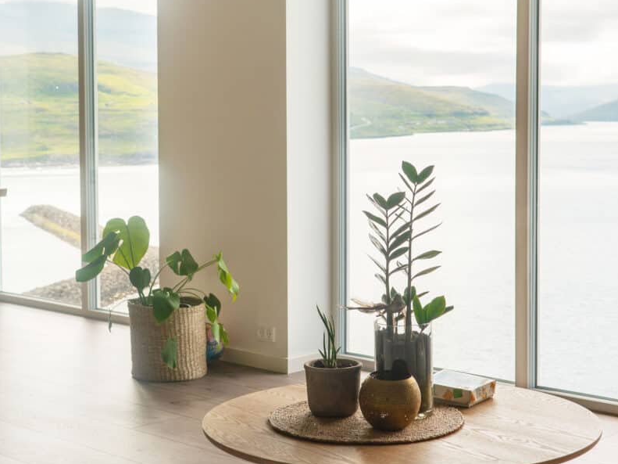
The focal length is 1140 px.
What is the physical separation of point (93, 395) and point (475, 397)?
8.53 ft

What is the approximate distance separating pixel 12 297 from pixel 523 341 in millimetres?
3717

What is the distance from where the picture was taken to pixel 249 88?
521cm

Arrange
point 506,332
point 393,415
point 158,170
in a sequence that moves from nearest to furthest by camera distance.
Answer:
point 393,415
point 506,332
point 158,170

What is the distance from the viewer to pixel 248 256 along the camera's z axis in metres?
5.31

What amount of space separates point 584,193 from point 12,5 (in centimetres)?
406

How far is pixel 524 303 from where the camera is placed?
15.1 ft

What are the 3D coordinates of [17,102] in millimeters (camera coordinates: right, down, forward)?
(-1805, -801, 7011)

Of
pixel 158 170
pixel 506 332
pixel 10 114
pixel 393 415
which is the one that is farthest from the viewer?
pixel 10 114

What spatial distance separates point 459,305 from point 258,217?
101 cm

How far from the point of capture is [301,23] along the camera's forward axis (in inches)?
201

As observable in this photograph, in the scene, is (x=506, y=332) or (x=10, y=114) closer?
(x=506, y=332)

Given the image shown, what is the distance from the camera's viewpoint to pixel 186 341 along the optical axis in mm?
5033

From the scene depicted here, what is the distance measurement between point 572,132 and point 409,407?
8.06 feet

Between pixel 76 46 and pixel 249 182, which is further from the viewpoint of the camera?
pixel 76 46

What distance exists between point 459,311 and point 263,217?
98 cm

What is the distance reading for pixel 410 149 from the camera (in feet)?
16.6

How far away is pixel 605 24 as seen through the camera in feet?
14.4

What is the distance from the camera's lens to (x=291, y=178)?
16.7 feet

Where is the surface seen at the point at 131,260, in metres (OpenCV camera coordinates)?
(-0.82, 0.13, 5.27)

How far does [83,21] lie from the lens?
6.50 meters

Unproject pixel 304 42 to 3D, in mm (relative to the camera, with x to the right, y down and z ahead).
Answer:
(-21, -860, 5135)

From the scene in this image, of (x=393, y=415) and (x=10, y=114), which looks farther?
(x=10, y=114)
